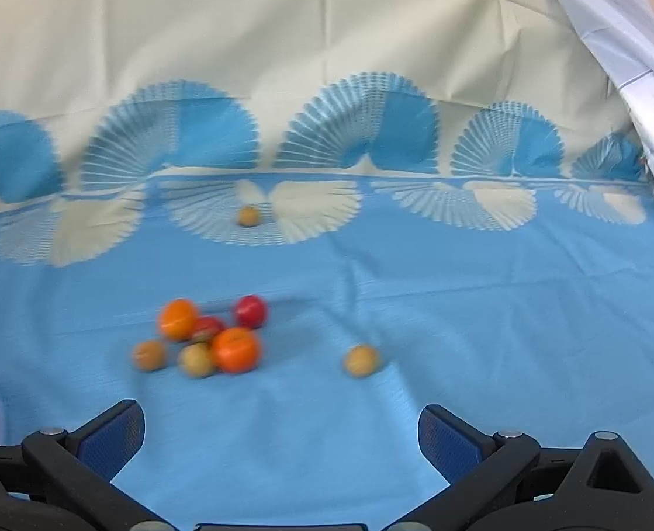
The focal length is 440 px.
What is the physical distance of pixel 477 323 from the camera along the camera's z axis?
40.3 centimetres

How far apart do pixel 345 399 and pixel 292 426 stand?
0.047 m

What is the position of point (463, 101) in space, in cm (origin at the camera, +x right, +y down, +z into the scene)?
(21.8, -26.0, 63.8)

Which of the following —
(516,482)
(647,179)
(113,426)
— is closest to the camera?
(516,482)

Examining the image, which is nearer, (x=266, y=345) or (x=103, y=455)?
(x=103, y=455)

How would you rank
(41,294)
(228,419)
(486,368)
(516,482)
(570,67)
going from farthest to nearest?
(570,67)
(41,294)
(486,368)
(228,419)
(516,482)

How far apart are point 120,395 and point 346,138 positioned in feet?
1.448

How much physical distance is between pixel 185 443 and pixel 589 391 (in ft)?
1.139

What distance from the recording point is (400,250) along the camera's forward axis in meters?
0.500

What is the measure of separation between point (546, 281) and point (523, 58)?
427mm

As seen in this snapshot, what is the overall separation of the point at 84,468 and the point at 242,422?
0.806 ft

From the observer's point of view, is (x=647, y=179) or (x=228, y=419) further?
(x=647, y=179)

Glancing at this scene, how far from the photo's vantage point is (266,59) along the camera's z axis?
56.3 cm

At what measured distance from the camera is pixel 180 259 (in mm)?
472

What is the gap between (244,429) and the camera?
0.967 ft

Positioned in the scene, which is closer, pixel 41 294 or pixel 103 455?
pixel 103 455

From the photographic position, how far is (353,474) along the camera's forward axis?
268mm

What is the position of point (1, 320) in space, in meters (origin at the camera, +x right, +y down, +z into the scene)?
(-0.336, 0.051, 0.361)

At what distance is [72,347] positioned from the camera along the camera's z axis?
348mm

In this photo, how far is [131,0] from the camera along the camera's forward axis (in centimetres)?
48.3

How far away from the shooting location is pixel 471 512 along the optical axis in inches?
2.41

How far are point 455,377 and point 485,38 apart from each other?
0.557 m

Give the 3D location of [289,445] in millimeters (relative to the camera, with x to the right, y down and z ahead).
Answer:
(-25, 125, 286)
